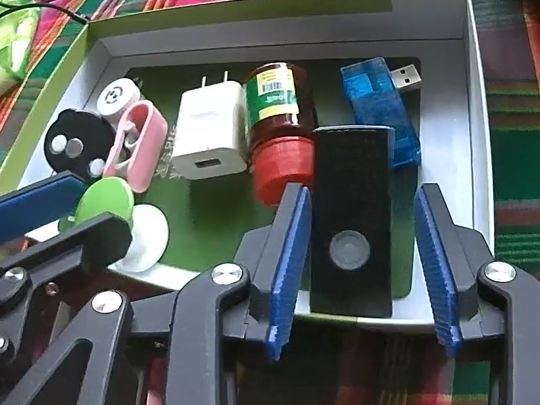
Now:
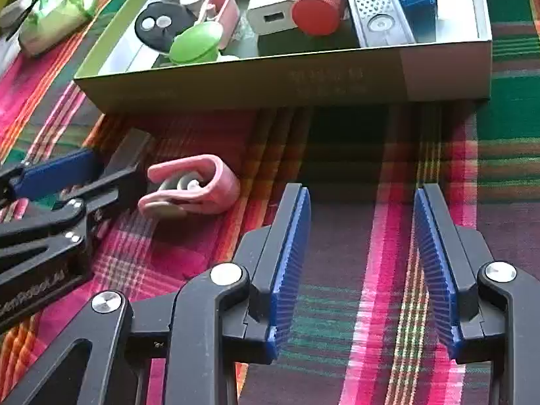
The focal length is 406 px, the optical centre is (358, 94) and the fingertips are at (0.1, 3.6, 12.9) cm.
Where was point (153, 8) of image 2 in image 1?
[65, 121]
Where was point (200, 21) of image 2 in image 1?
[115, 149]
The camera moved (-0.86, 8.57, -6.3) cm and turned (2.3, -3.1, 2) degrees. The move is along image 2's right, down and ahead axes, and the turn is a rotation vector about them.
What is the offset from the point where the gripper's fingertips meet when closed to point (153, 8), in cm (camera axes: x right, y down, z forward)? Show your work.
In image 1: (65, 121)
Lens distortion: too large to triangulate
Depth by eye ~ 24.9 cm
Right of the camera ~ -14.1 cm
Down from the camera ~ -5.9 cm
Offset = (right, down, depth) - fingertips = (-14.1, -5.9, 24.9) - (0.1, 3.6, 12.9) = (-14.2, -9.5, 12.0) cm
If I closed now, would that point be between the fingertips? no
